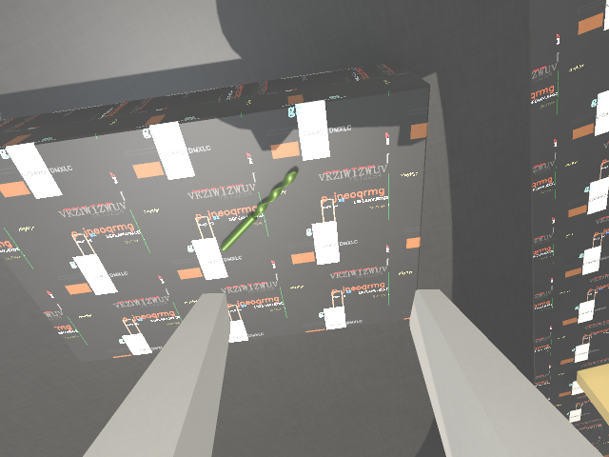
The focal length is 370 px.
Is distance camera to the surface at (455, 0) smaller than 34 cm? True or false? true
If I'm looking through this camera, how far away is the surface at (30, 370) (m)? The surface at (30, 370) appears at a camera distance of 0.300 m.
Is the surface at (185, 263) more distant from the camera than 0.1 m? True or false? true
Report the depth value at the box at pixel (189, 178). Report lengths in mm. The z-distance from the camera to the box at pixel (189, 178) is 159 mm.
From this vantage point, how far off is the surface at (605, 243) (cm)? The depth of the surface at (605, 243) is 128.7 cm.
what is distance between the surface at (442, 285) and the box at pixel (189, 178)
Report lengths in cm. The distance separating the surface at (442, 285) and the box at pixel (189, 178) is roughly 20.0 cm.
